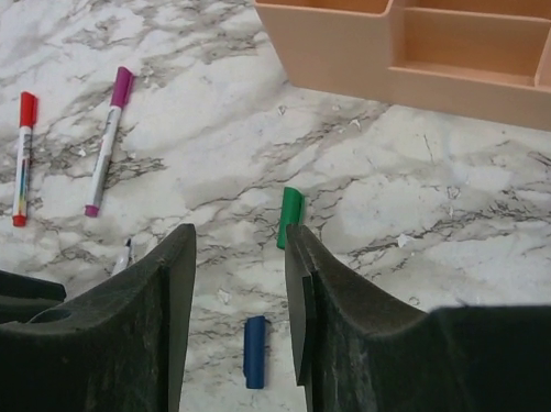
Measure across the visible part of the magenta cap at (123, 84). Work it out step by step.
Physical size ≈ 3.7 cm
Endpoints: (118, 107), (127, 69)
Size in pixels = √((127 − 118)² + (107 − 69)²) = 39 px
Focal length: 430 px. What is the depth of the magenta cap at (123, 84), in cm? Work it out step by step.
Distance from the camera = focal length × physical size / size in pixels = 430 × 3.7 / 39 = 40.8 cm
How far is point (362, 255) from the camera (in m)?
0.272
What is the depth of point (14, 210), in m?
0.369
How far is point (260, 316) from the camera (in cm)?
26.8
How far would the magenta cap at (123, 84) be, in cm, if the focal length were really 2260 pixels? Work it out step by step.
Distance from the camera = focal length × physical size / size in pixels = 2260 × 3.7 / 39 = 214.4 cm
